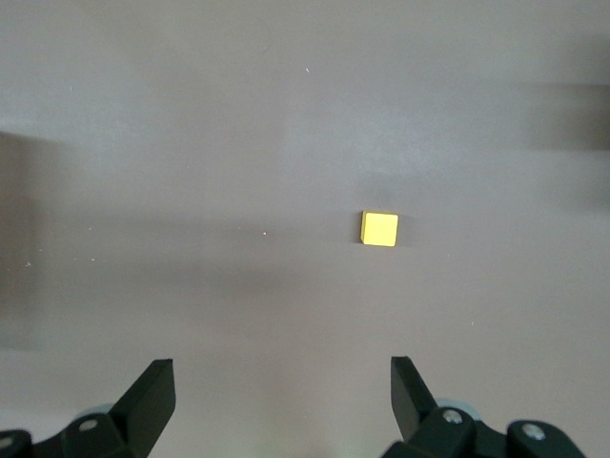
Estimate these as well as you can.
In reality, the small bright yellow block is 5.6 centimetres wide.
